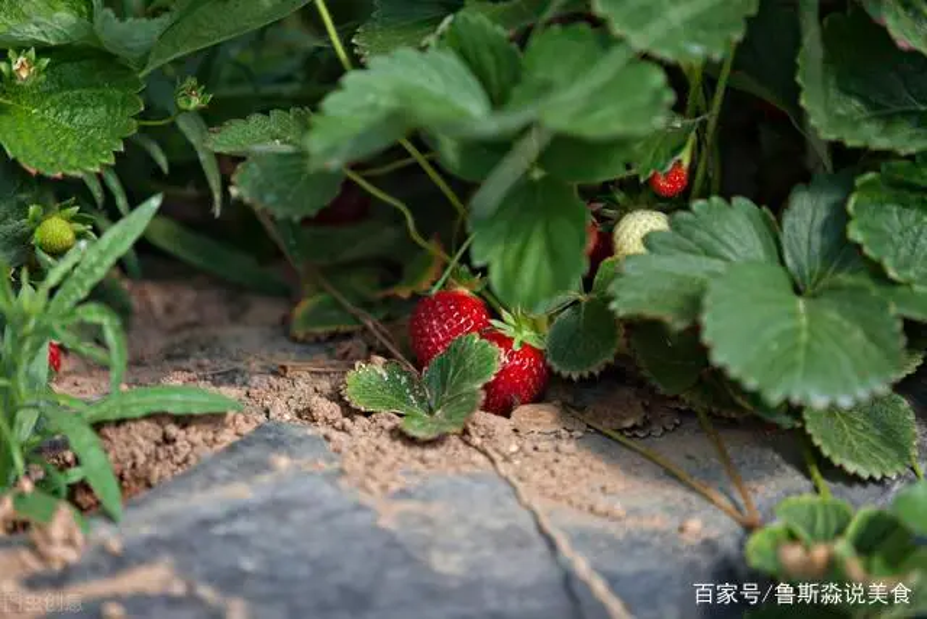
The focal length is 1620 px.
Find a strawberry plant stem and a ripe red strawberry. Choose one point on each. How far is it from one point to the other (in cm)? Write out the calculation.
Strawberry plant stem: pixel (672, 471), depth ~ 67.9 cm
Ripe red strawberry: pixel (514, 376), depth ~ 72.7 cm
Difference across the image ~ 7.5 cm
Depth difference = 72.7 - 67.9 = 4.8 cm
Straight-line distance = sqrt(difference across the image**2 + depth difference**2) = sqrt(7.5**2 + 4.8**2) = 8.9 cm
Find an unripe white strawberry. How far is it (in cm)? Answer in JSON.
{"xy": [638, 231], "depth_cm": 73.0}
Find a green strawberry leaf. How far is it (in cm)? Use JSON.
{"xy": [800, 338], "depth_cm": 62.7}
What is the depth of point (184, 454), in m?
0.665
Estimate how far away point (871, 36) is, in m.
0.705
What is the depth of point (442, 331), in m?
0.743
